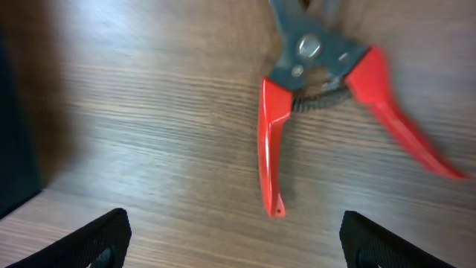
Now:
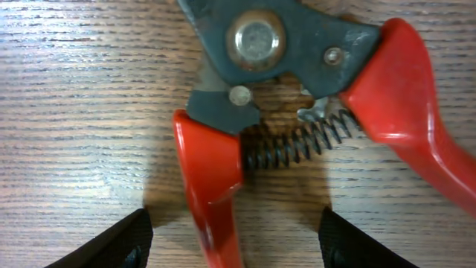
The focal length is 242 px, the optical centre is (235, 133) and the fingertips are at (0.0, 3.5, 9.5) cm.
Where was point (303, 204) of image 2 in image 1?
[319, 143]
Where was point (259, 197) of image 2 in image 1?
[294, 135]
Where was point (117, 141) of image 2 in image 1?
[223, 91]
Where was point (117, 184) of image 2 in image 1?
[216, 115]
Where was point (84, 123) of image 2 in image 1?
[209, 78]
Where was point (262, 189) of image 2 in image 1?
[297, 130]
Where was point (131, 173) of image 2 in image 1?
[226, 110]
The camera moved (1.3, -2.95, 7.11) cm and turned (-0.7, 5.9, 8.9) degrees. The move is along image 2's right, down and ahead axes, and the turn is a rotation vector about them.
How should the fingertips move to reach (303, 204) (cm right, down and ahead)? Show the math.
In image 1: (319, 143)
Lens distortion: small
Without the rotation = (319, 143) rotated by (0.7, -5.9, -8.9) degrees = (292, 129)
Parallax in y = 129 - 204 = -75 px
Pixels from centre = 129 - 133 = -4 px
Depth = (focal length * move down - pixels from centre * move ahead) / parallax = (242 * (-2.95) - (-4) * 7.11) / (-75) = (-713.9 - (-28.44)) / (-75) = -685.46 / (-75) = 9.1 cm
Right of the camera = (x - centre x) * depth / focal length = (303 - 235) * 9.1 / 242 = 2.6 cm
Down from the camera = (y - centre y) * depth / focal length = (204 - 133) * 9.1 / 242 = 2.7 cm
Offset = (right, down, depth) - fingertips = (2.6, 2.7, 9.1) - (0.0, 3.5, 9.5) = (2.6, -0.8, -0.4) cm
Is that point where the fingertips would close? maybe
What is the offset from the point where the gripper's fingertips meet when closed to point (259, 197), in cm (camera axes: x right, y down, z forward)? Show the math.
In image 1: (294, 135)
Lens distortion: small
Without the rotation = (294, 135) rotated by (0.7, -5.9, -8.9) degrees = (268, 125)
Parallax in y = 125 - 197 = -72 px
Pixels from centre = 125 - 133 = -8 px
Depth = (focal length * move down - pixels from centre * move ahead) / parallax = (242 * (-2.95) - (-8) * 7.11) / (-72) = (-713.9 - (-56.88)) / (-72) = -657.02 / (-72) = 9.1 cm
Right of the camera = (x - centre x) * depth / focal length = (259 - 235) * 9.1 / 242 = 0.9 cm
Down from the camera = (y - centre y) * depth / focal length = (197 - 133) * 9.1 / 242 = 2.4 cm
Offset = (right, down, depth) - fingertips = (0.9, 2.4, 9.1) - (0.0, 3.5, 9.5) = (0.9, -1.1, -0.4) cm
Is that point where the fingertips would close? maybe
